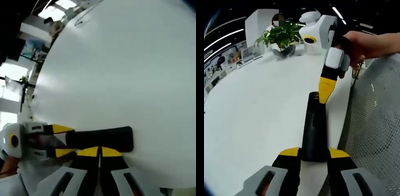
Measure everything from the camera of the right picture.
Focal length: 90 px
The black remote at <314, 130> is at a depth of 13 cm.
Point <267, 164> sits 10 cm from the camera.
By my estimate, point <292, 140> is 14 cm from the camera.
The distance from the camera to point <295, 112> is 18 cm.
Measured from the camera, point <340, 65> is 12 cm away.
